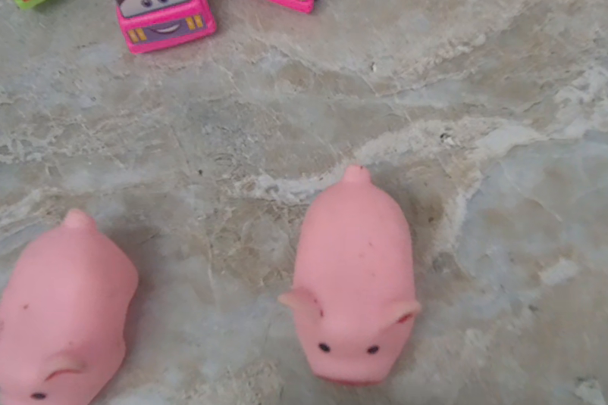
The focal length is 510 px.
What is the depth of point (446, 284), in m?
0.143
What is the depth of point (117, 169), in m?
0.163
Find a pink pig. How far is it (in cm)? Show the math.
Position in the image: (52, 341)
Edge pixels: (9, 279), (115, 373)
Size in the image = √((115 - 9)² + (373 - 279)²) = 142 px
Real size ≈ 3.4 cm
Depth = focal length · real size / size in the image = 510 · 3.4 / 142 = 12.2 cm
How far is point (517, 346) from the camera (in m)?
0.136
